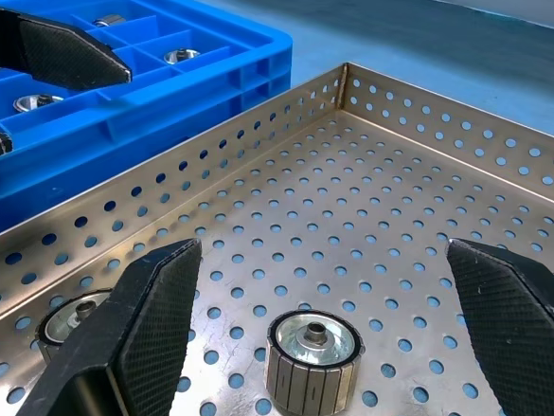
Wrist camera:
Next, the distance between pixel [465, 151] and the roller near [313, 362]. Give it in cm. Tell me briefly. roughly 20.8 centimetres
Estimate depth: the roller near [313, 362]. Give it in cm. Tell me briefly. Approximately 13.0 centimetres.
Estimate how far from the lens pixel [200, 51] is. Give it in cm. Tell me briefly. 32.4 centimetres from the camera.
